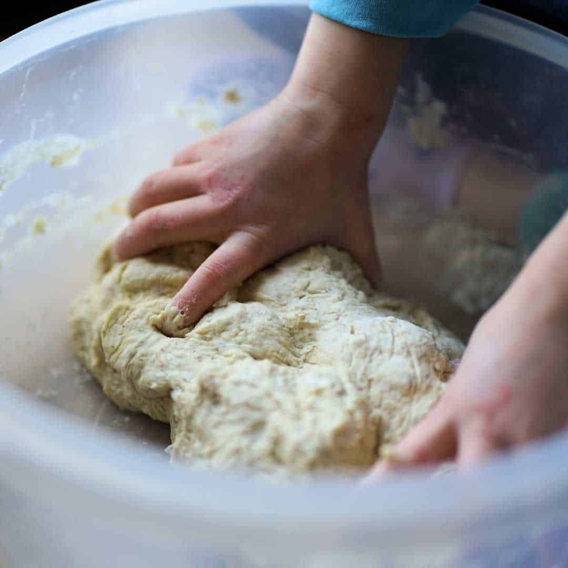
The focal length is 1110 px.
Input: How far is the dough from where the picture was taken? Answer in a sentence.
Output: The distance between the lens and the dough is 57.7 centimeters.
